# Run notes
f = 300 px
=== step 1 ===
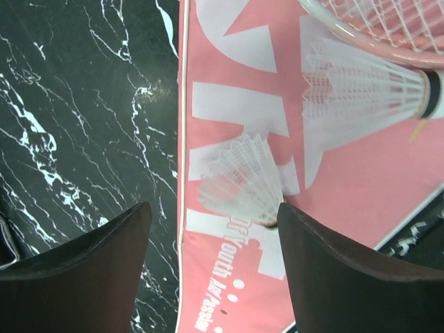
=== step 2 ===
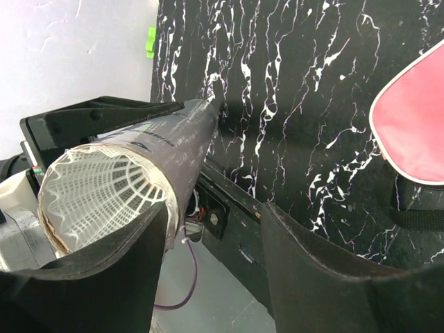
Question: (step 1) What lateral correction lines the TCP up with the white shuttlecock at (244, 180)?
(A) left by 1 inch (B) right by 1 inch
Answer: B

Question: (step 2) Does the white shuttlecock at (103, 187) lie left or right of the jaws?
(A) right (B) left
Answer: B

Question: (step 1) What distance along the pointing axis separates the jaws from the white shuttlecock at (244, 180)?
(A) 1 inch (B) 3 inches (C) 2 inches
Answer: B

